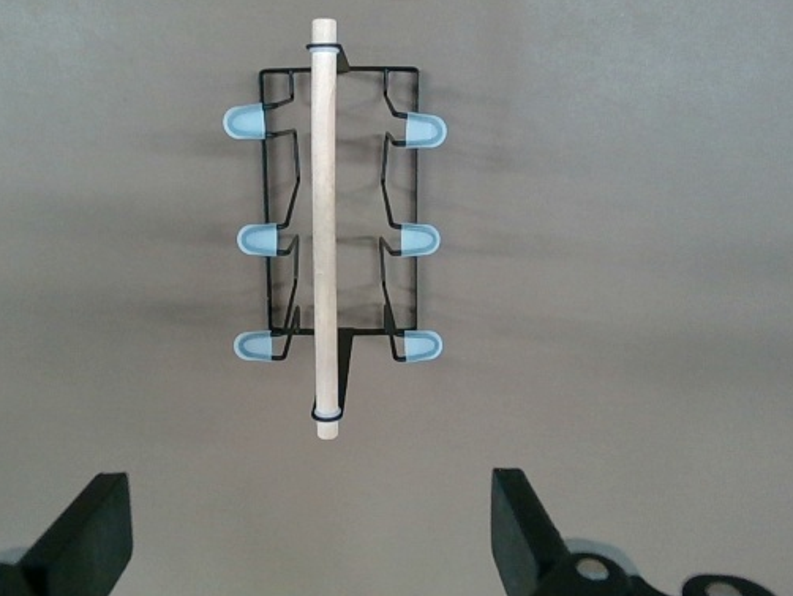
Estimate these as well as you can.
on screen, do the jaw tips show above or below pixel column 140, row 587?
above
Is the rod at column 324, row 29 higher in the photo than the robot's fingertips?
yes
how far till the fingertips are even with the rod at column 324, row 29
7.0 inches
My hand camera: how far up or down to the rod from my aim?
up 6.5 inches
